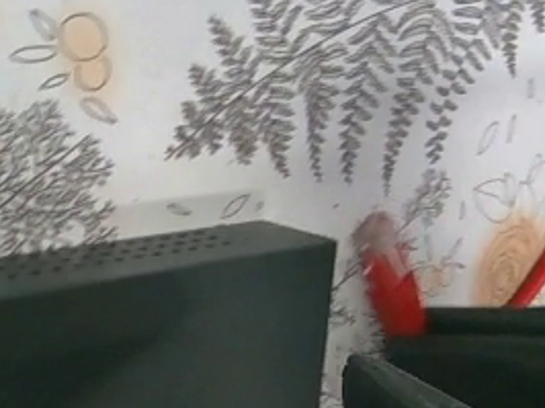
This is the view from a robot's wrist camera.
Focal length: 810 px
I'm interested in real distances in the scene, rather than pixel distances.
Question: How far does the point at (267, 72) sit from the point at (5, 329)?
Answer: 3.9 inches

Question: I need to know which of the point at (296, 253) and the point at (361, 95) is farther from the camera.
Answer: the point at (361, 95)

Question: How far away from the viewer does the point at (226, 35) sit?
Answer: 7.6 inches

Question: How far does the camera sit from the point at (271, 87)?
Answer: 8.1 inches

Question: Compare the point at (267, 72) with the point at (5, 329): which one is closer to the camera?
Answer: the point at (5, 329)

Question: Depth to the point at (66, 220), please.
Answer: 6.7 inches

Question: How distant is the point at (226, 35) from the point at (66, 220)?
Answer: 2.3 inches

